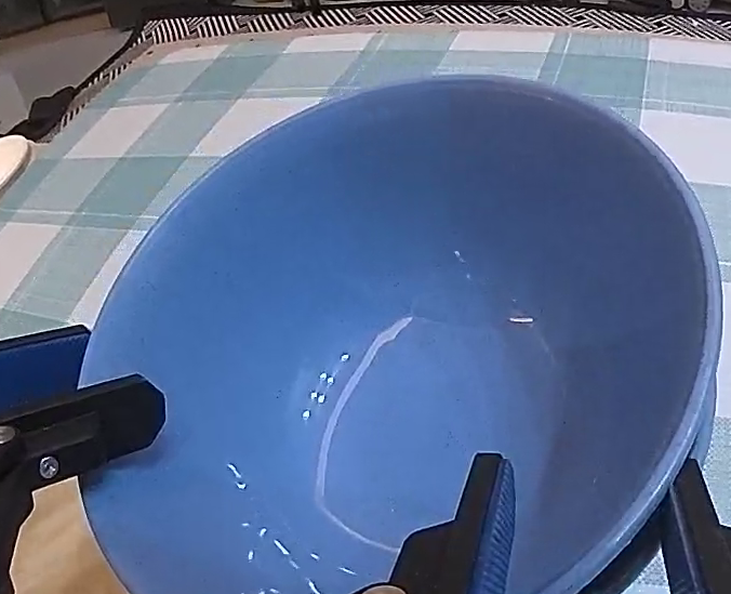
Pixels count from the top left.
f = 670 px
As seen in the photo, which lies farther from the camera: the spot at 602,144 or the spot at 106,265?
The spot at 106,265.
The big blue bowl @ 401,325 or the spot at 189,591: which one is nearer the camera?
The spot at 189,591.
